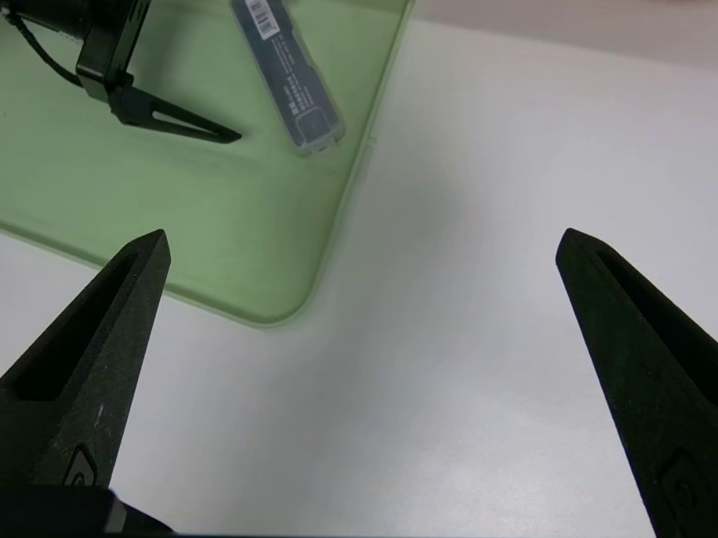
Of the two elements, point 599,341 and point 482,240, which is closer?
point 599,341

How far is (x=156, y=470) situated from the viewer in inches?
12.88

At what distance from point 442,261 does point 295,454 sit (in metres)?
0.151

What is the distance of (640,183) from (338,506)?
0.261 metres

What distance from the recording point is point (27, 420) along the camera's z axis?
6.4cm

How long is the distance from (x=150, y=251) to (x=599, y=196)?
279 millimetres

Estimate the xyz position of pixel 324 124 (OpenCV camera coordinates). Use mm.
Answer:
(-22, -92, 322)

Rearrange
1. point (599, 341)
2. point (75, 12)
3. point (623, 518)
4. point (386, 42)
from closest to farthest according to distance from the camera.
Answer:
point (599, 341)
point (75, 12)
point (623, 518)
point (386, 42)

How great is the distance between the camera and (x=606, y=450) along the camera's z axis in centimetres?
29.1

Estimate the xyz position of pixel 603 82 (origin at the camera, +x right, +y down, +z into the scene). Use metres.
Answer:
(0.146, -0.112, 0.317)

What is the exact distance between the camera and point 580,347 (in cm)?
30.0

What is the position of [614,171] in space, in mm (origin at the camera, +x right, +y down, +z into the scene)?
(148, -57, 309)

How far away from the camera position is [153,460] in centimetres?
32.8

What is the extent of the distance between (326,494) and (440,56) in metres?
0.286

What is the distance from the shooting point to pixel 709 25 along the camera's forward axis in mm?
313

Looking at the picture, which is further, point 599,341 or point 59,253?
point 59,253

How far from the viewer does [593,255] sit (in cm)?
10.7

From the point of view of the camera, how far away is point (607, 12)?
322mm

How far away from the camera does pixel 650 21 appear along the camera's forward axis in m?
0.318

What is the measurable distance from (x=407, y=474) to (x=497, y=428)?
0.194ft

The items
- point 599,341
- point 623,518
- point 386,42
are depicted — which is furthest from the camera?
point 386,42

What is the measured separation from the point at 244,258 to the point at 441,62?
0.181m

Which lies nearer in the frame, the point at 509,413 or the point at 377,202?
the point at 509,413
